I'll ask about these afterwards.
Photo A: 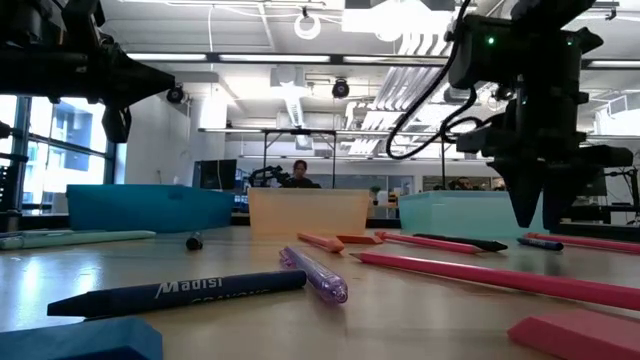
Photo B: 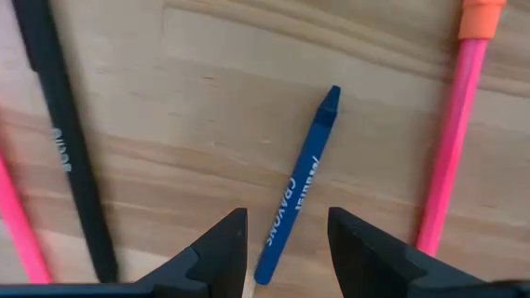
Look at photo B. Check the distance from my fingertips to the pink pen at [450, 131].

6.9 cm.

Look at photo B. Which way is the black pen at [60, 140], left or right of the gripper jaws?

Left.

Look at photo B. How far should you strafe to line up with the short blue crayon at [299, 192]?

0.4 cm right.

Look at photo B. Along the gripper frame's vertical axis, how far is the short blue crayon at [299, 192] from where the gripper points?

0.4 cm up.

